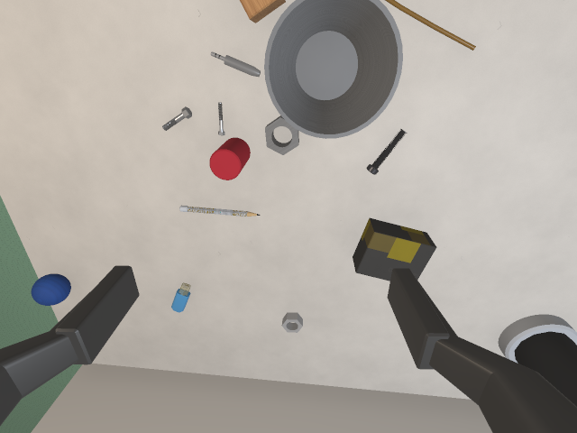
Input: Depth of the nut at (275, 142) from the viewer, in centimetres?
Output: Estimated at 29.8 centimetres.
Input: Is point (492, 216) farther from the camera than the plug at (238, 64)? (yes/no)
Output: Yes
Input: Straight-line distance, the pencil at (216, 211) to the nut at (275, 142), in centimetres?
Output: Looks like 11.0 centimetres.
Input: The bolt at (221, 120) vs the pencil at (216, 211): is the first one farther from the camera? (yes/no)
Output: No
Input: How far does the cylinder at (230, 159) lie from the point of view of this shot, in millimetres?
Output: 271 millimetres.
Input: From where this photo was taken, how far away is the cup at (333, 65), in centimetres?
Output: The camera is 26.9 centimetres from the cup at (333, 65).
